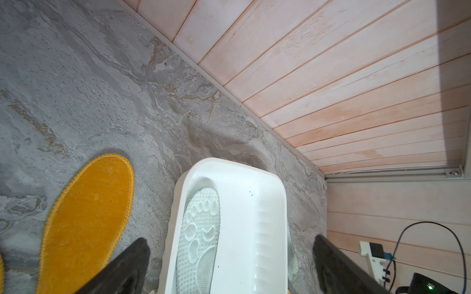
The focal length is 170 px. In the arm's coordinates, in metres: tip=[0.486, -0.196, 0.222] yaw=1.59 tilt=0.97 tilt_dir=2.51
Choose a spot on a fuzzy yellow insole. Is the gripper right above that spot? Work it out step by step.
Fuzzy yellow insole: at (89, 215)
Where the gripper would land: (140, 214)
Error right in the picture ≈ -0.059 m
Error up in the picture ≈ 0.003 m
Picture right, in the arm's axes = (cos(yaw), sin(yaw)) = (cos(1.59), sin(1.59)) = (-0.019, 1.000)
Picture up, in the arm's axes = (-sin(yaw), cos(yaw)) = (-1.000, -0.019)
Move = error right × picture right + error up × picture up = -0.059 × (-0.019, 1.000) + 0.003 × (-1.000, -0.019) = (-0.002, -0.059) m
Goal = tip + move = (0.486, -0.196) + (-0.002, -0.059) = (0.484, -0.255) m
Distance to move = √((-0.002)² + (-0.059)²) = 0.059 m
Lined up (within 0.02 m)? 0.059 ≥ 0.02, so no
